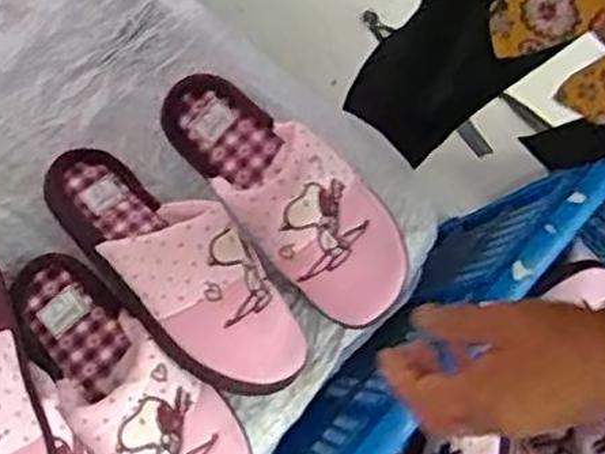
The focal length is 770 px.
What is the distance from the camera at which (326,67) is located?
1.250m

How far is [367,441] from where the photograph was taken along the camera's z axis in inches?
26.13

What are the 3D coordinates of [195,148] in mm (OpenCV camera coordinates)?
(-88, -64, 630)

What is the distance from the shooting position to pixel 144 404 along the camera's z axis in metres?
0.558

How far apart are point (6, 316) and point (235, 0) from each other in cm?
84.1

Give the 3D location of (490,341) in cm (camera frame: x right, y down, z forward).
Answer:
(10.2, 6.3, 46.2)

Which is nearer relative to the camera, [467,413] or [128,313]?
[467,413]

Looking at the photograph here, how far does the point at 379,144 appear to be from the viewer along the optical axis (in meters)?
0.708

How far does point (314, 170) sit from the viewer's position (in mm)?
611

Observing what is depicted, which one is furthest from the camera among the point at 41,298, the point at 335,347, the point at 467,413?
the point at 335,347

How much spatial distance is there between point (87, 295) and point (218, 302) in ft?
0.373

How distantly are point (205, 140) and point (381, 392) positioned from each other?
34.6 cm

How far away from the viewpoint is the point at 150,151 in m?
0.648

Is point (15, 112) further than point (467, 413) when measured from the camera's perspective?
Yes

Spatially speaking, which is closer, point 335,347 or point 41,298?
point 41,298

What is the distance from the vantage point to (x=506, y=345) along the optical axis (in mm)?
458

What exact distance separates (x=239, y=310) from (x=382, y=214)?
6.07 inches

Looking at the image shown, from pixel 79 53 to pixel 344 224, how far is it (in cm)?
27.4

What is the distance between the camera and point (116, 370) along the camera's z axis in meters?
0.586

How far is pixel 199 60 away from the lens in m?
0.665

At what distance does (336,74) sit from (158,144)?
0.649 meters

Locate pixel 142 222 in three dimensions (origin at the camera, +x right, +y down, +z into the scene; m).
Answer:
(-0.127, -0.004, 0.604)

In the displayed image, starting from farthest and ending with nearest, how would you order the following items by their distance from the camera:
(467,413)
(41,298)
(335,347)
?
1. (335,347)
2. (41,298)
3. (467,413)
